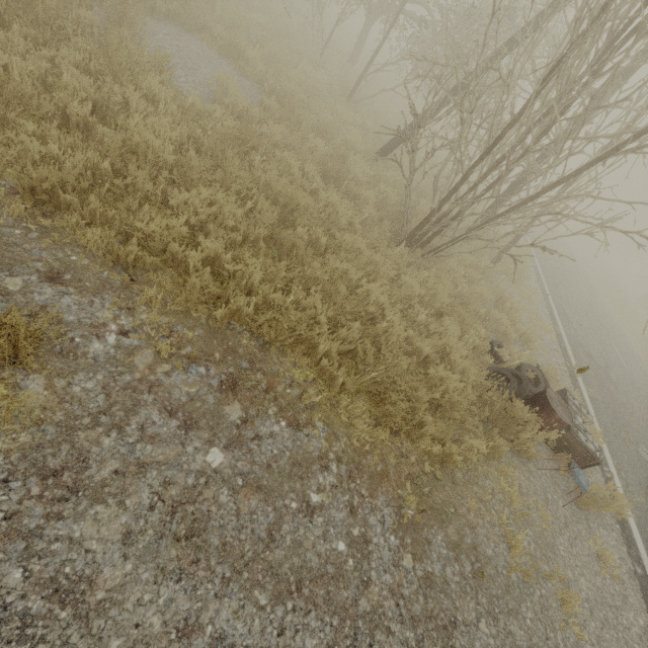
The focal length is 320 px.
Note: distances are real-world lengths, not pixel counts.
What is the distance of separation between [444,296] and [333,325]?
8.33ft

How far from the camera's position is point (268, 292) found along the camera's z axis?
12.7ft

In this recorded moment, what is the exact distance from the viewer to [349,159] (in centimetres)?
753

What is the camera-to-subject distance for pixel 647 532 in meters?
5.71

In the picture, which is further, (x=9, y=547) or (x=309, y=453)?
(x=309, y=453)

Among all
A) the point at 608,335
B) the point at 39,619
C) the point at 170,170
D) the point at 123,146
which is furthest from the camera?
the point at 608,335

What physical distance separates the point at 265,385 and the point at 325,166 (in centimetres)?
511

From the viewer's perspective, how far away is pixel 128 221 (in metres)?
3.46

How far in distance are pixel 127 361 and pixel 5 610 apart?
1.64 m

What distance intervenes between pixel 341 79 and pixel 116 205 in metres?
11.4

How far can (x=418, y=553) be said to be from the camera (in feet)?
11.2

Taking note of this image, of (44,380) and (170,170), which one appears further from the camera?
(170,170)

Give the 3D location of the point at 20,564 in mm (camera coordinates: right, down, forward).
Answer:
(-1792, 1421, 1915)

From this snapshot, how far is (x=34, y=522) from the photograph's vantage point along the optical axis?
80.2 inches

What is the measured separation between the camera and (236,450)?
2.97 meters

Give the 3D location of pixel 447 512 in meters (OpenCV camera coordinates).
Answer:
(1.46, 2.24, 3.85)

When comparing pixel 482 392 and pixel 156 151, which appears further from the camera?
pixel 482 392

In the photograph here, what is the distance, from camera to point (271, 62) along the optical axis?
9.28 meters

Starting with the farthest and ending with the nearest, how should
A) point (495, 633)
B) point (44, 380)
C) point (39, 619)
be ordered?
point (495, 633) → point (44, 380) → point (39, 619)

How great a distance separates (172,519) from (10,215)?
10.2 feet

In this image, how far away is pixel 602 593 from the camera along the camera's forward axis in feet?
14.4

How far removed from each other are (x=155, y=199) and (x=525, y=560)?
21.0 ft

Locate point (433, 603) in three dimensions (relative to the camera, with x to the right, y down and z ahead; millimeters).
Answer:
(1067, 2719, 3146)
